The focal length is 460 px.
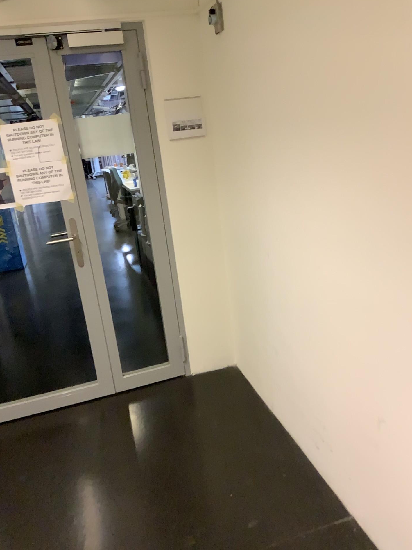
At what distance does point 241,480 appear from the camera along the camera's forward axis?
2.12 m

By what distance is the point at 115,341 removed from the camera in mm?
3619

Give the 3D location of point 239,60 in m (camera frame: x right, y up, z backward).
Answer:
(0.15, 0.97, -2.07)

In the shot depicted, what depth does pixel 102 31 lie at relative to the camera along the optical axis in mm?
2347

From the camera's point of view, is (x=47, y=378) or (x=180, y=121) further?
(x=47, y=378)

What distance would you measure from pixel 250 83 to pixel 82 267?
1.38m

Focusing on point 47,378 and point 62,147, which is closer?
point 62,147

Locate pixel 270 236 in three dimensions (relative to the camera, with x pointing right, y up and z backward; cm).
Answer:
(30, 18, -214)

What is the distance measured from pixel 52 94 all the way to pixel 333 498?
234 centimetres

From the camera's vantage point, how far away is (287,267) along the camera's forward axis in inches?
79.4

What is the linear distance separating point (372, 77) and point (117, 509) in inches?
76.4

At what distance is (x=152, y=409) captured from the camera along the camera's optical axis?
274cm

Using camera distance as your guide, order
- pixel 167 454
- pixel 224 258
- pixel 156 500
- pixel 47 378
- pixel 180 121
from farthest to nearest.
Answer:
pixel 47 378, pixel 224 258, pixel 180 121, pixel 167 454, pixel 156 500

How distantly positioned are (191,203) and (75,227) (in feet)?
2.24

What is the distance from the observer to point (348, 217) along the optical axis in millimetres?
1480

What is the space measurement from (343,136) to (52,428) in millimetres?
2230

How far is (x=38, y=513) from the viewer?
6.78 feet

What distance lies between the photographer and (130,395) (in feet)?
9.54

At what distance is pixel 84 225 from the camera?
2.64 meters

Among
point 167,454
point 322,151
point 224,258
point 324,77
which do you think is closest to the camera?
point 324,77

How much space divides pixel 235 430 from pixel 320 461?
0.53m

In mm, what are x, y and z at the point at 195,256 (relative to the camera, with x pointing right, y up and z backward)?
(-63, 116, -2851)

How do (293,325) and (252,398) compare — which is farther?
(252,398)
